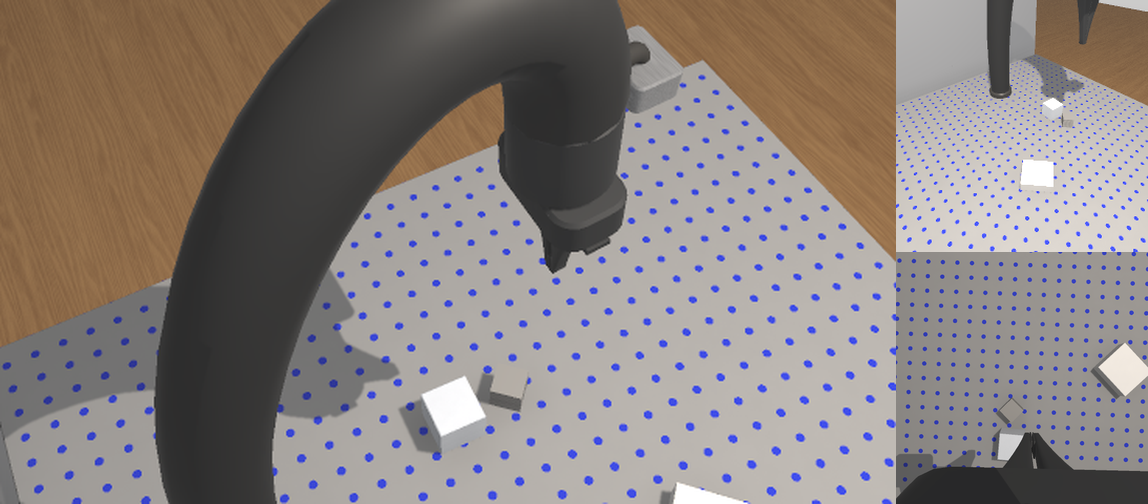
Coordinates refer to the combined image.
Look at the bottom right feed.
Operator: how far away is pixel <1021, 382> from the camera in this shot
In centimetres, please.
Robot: 44.2 cm.
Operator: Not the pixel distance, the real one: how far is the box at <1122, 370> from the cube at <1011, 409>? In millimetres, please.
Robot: 229 mm.
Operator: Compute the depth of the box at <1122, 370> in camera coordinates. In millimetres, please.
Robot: 414 mm.
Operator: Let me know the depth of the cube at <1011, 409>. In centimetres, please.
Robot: 40.8 cm.
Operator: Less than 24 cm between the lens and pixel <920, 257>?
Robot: No.
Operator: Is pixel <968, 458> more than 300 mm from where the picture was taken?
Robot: Yes.
